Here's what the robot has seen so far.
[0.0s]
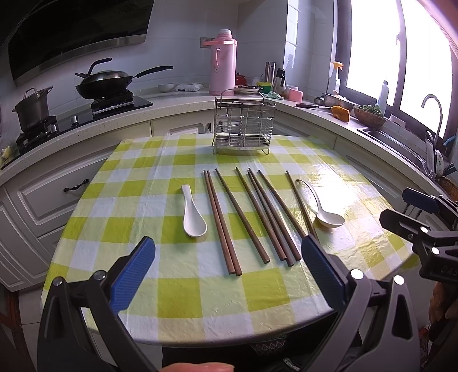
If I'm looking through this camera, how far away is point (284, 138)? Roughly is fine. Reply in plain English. It's about 62 cm away.
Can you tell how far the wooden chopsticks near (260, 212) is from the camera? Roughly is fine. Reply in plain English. It's 31 cm away.
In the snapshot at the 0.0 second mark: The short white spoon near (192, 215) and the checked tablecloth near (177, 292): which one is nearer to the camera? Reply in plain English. Should be the checked tablecloth.
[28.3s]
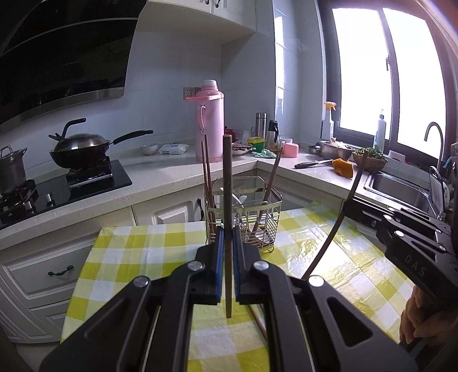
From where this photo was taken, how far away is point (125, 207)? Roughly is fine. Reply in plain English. Depth: 50 cm.
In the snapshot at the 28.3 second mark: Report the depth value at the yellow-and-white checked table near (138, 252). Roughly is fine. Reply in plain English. Its depth is about 39 cm.
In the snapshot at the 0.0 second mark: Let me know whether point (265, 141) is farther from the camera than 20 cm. Yes.
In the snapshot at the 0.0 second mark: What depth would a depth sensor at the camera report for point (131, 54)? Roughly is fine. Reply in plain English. Close to 75 cm.
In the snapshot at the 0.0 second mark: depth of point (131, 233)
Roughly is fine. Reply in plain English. It's about 26 cm away.
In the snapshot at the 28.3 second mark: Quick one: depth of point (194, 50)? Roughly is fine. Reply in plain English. 96 cm or so.
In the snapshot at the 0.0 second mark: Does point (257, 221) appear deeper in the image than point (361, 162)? No.
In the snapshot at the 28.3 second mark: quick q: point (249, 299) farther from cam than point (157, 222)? No.
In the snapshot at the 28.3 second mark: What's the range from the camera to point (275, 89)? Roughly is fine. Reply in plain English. Its depth is about 88 cm.
